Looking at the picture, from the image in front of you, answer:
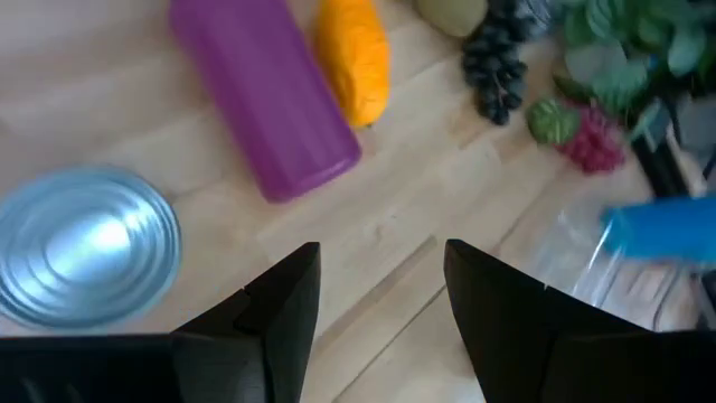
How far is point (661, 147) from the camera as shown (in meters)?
0.54

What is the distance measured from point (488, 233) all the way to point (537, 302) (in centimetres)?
31.3

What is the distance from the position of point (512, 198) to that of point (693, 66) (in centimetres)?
26.8

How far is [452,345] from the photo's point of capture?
321 mm

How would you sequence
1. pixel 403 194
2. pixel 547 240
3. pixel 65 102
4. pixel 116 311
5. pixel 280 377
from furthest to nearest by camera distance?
pixel 547 240 → pixel 403 194 → pixel 65 102 → pixel 116 311 → pixel 280 377

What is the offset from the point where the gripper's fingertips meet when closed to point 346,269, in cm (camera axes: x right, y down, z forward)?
(-1.7, 3.4, 17.3)

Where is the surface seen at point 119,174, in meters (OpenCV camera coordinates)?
(-0.124, -0.015, 0.190)

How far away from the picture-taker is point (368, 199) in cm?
30.2

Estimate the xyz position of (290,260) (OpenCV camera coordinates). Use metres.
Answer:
(-0.016, 0.015, 0.091)

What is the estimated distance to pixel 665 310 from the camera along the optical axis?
1.690ft

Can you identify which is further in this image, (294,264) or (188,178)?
(188,178)

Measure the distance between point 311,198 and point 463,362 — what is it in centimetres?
20.1

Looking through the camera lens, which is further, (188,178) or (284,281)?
(188,178)

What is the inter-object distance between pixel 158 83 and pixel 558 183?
428 millimetres

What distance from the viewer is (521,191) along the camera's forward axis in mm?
399

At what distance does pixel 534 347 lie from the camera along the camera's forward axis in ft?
0.21

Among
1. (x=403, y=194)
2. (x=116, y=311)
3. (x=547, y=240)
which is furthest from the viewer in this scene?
(x=547, y=240)

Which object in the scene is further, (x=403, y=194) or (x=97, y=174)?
(x=403, y=194)

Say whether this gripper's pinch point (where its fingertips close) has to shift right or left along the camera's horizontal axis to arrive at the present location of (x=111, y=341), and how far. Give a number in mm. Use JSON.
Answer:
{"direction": "left", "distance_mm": 34}

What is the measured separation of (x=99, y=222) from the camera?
18.1 cm

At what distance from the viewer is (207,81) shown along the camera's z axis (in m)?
0.21

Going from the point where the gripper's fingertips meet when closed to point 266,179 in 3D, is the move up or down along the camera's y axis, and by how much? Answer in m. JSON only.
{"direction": "up", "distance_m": 0.032}

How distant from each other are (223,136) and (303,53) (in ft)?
0.27

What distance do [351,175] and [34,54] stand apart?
0.21 m

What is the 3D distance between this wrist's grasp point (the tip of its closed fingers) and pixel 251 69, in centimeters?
14.7

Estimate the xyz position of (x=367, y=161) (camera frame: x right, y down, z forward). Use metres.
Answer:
(0.010, -0.034, 0.307)

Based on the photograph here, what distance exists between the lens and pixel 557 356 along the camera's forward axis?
0.06 meters
